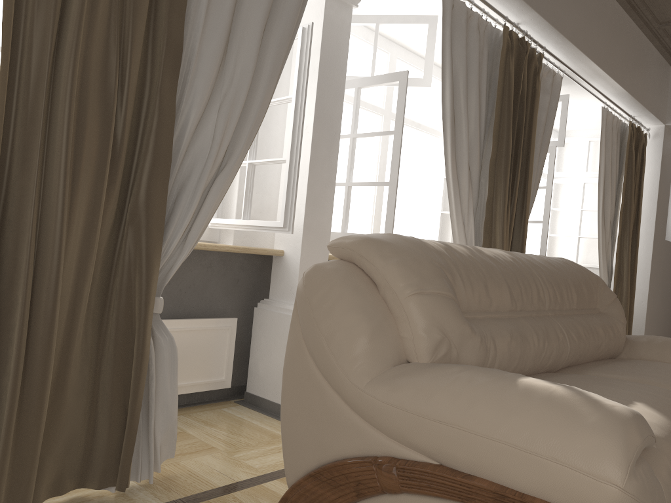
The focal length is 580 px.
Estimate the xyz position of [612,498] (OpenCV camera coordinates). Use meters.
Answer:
(0.52, 0.47, 1.10)

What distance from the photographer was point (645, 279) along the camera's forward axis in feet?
18.0

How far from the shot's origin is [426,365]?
154 cm

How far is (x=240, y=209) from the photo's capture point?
301 centimetres

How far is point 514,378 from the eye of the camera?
4.54 feet

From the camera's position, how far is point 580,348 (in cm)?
230

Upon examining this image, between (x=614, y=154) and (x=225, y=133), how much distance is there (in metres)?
4.09

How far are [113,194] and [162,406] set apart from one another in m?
0.72

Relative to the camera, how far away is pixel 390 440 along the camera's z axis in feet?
4.83

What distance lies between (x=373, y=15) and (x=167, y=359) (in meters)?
2.42

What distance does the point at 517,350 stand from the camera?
1.88 metres

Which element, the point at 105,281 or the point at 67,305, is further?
the point at 105,281

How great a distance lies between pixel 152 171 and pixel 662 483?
1565mm

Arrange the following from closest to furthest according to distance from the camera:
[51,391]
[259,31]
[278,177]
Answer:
[51,391] < [259,31] < [278,177]

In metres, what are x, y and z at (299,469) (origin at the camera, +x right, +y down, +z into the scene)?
(-0.10, 0.63, 1.68)

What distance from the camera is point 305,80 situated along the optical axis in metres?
2.50

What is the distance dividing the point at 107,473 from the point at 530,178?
2869 mm

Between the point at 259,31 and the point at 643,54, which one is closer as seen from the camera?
the point at 259,31

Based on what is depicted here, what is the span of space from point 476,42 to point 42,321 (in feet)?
8.67

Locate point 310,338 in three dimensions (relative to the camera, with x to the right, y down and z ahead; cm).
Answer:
(-7, 25, 170)

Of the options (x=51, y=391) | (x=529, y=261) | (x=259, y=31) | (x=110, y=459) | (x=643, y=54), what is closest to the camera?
(x=51, y=391)

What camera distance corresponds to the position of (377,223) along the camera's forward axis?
13.2 ft

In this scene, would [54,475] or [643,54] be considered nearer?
[54,475]
